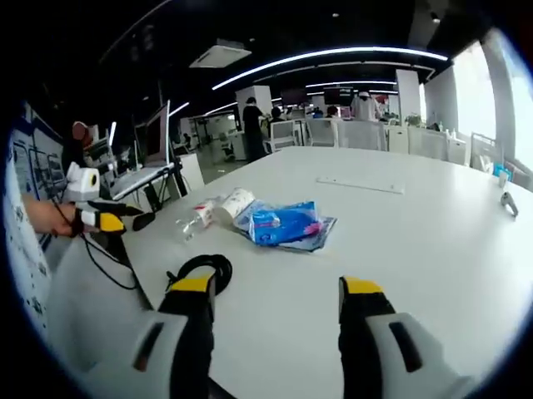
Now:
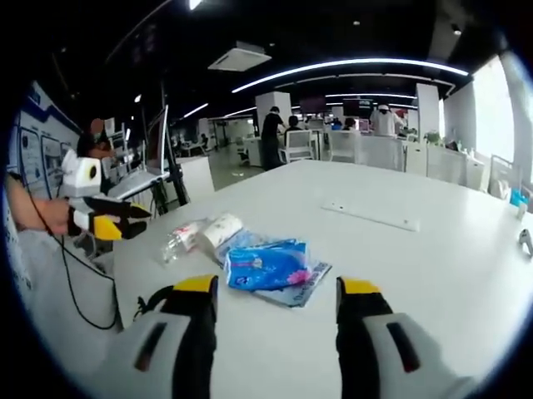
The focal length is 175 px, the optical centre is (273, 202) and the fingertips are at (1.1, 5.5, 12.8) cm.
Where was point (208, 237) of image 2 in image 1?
[226, 209]
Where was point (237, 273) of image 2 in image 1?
[261, 231]
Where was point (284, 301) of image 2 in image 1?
[304, 248]
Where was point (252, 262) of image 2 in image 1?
[272, 221]
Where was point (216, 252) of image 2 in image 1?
[235, 221]
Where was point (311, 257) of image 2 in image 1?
[319, 213]
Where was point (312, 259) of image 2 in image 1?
[320, 215]
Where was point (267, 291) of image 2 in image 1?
[288, 243]
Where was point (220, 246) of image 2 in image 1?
[237, 216]
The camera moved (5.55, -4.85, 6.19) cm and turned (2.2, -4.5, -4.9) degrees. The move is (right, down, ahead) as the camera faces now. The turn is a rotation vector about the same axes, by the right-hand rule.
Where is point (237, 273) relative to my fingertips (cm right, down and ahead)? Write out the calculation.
In image 1: (261, 231)
Lens distortion: too large to triangulate
Depth by eye ≈ 27.0 cm
Right of the camera ≈ -5.9 cm
Down from the camera ≈ 11.8 cm
From the fingertips = (right, down, depth) - fingertips = (-5.9, 11.8, 27.0) - (1.1, 5.5, 12.8) = (-7.0, 6.3, 14.2) cm
Between the fingers? no
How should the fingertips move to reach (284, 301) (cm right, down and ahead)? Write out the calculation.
In image 1: (304, 248)
Lens distortion: too large to triangulate
Depth by eye ≈ 22.6 cm
Right of the camera ≈ 1.6 cm
Down from the camera ≈ 14.5 cm
From the fingertips = (right, down, depth) - fingertips = (1.6, 14.5, 22.6) - (1.1, 5.5, 12.8) = (0.5, 9.0, 9.8) cm
Between the fingers? no
